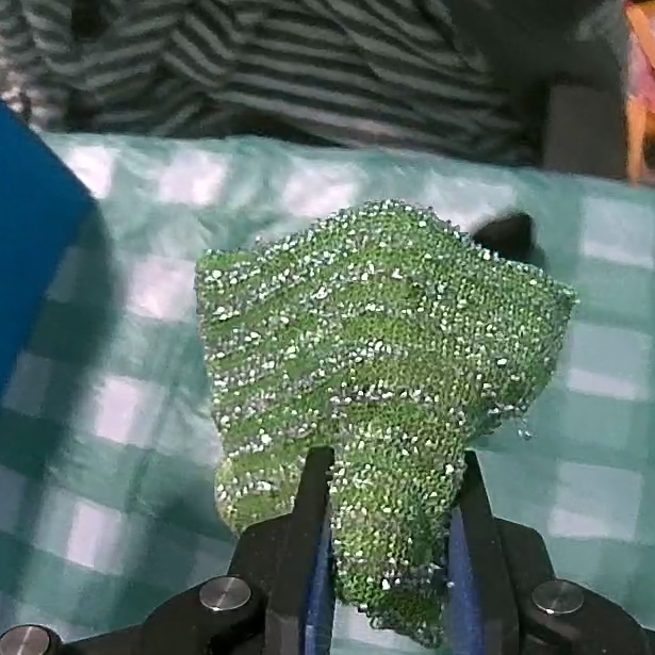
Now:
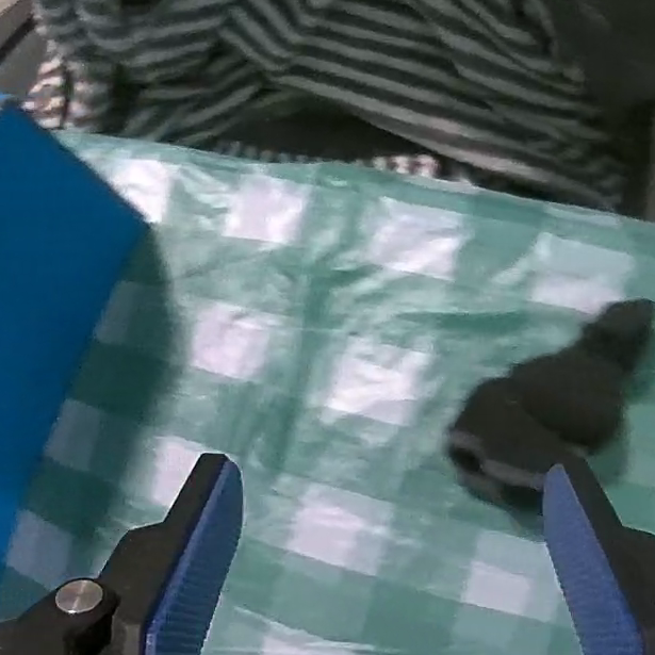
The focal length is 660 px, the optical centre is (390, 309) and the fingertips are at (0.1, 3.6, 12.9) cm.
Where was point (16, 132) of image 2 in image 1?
out of view
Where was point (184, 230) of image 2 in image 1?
[124, 201]
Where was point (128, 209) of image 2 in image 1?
[77, 185]
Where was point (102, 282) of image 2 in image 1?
[54, 249]
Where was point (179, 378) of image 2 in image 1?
[119, 324]
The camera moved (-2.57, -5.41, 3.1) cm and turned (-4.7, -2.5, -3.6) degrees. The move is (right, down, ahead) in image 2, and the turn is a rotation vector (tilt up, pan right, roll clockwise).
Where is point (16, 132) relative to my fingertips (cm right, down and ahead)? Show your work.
Match in image 1: out of view, so can't triangulate
Depth by eye ~ 19.4 cm
Right of the camera ~ -12.8 cm
Down from the camera ~ -6.0 cm
From the fingertips = (right, down, depth) - fingertips = (-12.8, -6.0, 19.4) - (0.1, 3.6, 12.9) = (-12.9, -9.6, 6.5) cm
Between the fingers? no
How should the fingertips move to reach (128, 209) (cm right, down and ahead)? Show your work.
Match in image 1: (77, 185)
Lens distortion: too large to triangulate
Depth by eye ~ 27.5 cm
Right of the camera ~ -11.6 cm
Down from the camera ~ -4.4 cm
From the fingertips = (right, down, depth) - fingertips = (-11.6, -4.4, 27.5) - (0.1, 3.6, 12.9) = (-11.7, -8.0, 14.6) cm
Between the fingers? no
